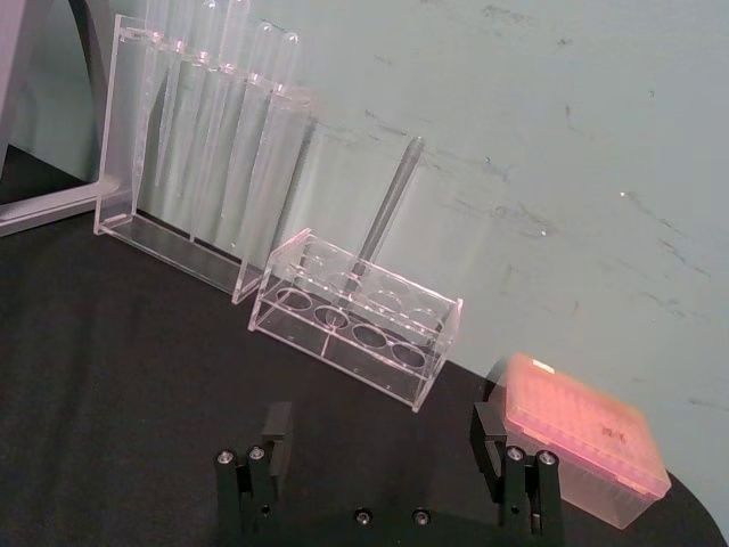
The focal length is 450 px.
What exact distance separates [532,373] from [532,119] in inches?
8.02

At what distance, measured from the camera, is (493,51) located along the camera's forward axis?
335mm

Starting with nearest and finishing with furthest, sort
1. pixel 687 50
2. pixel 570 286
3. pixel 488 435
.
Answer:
pixel 488 435 → pixel 687 50 → pixel 570 286

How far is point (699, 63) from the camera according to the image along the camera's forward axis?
0.302 meters

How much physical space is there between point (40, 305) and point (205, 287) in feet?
0.402

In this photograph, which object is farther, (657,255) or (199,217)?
(199,217)

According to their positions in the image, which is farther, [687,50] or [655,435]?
[655,435]

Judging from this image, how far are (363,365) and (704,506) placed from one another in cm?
34.7

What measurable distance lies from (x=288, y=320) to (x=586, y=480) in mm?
258

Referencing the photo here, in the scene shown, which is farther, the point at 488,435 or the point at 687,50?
the point at 687,50

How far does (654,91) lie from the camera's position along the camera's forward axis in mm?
315

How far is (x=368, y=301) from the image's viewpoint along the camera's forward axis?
41.7 centimetres

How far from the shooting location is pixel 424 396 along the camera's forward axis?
13.78 inches

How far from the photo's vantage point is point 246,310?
1.284 feet

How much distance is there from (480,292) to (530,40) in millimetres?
204

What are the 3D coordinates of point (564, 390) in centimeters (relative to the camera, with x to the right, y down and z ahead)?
(16.6, 9.5, 36.5)

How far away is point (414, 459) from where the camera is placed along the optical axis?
31.4cm

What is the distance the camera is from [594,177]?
345mm

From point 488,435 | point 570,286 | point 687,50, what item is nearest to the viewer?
point 488,435

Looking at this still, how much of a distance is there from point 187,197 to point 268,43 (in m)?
0.186

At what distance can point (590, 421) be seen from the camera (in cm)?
33.9

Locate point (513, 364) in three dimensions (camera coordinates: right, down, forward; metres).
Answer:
(0.129, 0.077, 0.382)

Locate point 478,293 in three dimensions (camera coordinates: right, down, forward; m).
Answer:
(0.106, 0.018, 0.405)
